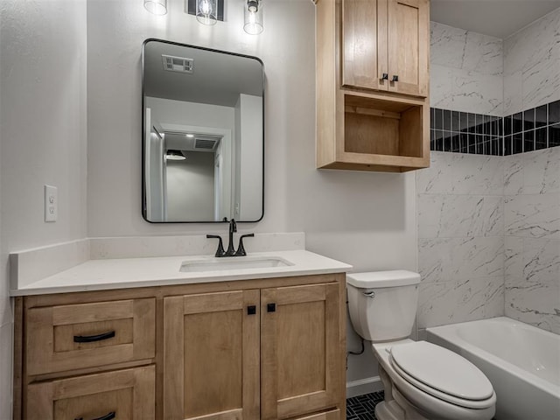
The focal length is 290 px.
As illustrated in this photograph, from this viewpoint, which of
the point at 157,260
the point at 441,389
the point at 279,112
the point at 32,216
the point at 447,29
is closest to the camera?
the point at 32,216

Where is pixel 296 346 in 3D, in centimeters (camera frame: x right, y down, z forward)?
(7, 58, 122)

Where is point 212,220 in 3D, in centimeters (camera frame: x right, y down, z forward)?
(-38, 6, 163)

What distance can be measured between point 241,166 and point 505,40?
2.45 metres

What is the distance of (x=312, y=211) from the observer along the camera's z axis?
183 cm

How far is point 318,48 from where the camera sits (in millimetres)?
1786

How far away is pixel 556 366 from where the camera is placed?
1.85 m

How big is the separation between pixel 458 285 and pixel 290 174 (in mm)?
1580

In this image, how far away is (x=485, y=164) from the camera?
2281 millimetres

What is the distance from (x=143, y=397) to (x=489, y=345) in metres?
2.32

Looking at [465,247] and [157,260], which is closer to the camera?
[157,260]

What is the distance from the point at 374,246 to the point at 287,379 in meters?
1.07

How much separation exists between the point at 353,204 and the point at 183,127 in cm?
114

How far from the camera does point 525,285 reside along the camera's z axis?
217 centimetres

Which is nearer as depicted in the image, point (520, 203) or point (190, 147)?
point (190, 147)

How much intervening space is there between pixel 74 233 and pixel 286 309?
1021 mm

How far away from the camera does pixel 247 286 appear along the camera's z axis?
3.79ft

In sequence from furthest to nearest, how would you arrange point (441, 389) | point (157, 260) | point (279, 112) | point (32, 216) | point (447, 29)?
point (447, 29) > point (279, 112) > point (157, 260) > point (441, 389) > point (32, 216)

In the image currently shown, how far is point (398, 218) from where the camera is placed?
6.60 feet

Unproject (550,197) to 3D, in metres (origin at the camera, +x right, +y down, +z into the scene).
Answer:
(1.90, -0.09, 2.02)

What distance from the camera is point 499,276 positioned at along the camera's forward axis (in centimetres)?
232

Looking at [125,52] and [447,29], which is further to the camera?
[447,29]

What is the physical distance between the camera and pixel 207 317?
111 cm
